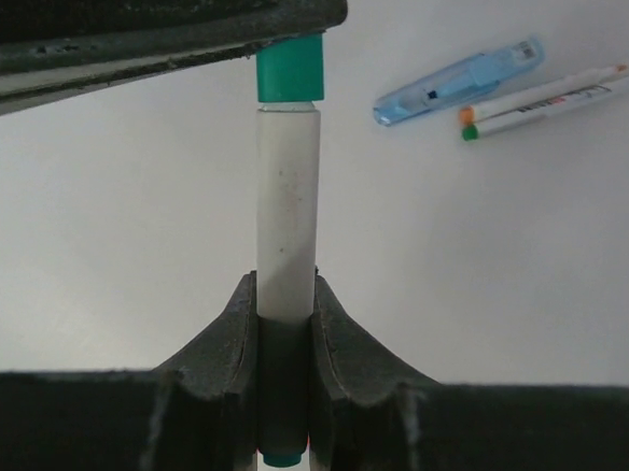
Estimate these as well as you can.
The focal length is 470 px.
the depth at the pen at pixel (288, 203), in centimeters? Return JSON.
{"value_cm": 10.2}
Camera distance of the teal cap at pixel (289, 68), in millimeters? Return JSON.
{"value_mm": 97}
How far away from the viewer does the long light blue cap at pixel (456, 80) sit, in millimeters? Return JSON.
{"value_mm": 314}
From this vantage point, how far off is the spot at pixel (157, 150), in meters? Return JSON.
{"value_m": 0.326}
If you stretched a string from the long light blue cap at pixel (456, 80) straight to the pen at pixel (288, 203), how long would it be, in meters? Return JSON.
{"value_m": 0.254}
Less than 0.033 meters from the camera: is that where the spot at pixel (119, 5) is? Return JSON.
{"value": false}
